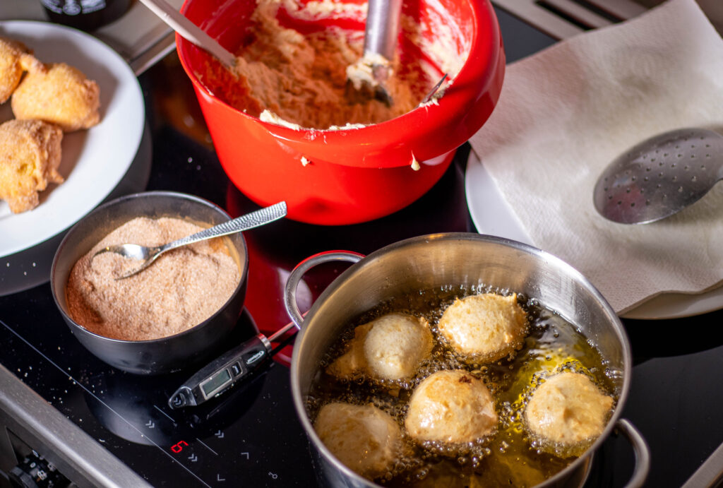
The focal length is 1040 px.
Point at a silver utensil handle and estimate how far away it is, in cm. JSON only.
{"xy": [234, 224], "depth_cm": 68.2}
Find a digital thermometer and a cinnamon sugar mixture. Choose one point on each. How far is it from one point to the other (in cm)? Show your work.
Digital thermometer: pixel (226, 370), depth ≈ 65.5 cm
Cinnamon sugar mixture: pixel (154, 285), depth ≈ 67.6 cm
Gap across the image ≈ 7.2 cm
Depth gap = 67.6 - 65.5 = 2.1 cm
Straight-line distance = √(gap across the image² + depth gap²) = √(7.2² + 2.1²) = 7.5 cm
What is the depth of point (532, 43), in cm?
85.3
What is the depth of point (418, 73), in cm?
78.8
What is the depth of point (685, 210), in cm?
74.3
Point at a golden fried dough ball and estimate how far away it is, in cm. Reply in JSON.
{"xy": [386, 348], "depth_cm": 62.7}
